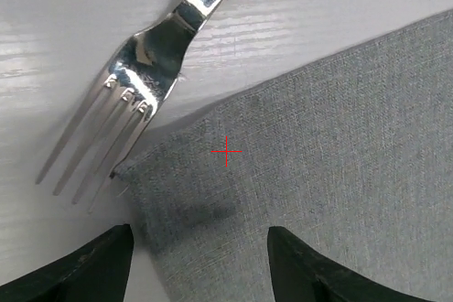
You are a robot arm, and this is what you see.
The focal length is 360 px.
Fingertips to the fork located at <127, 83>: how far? 6.5 cm
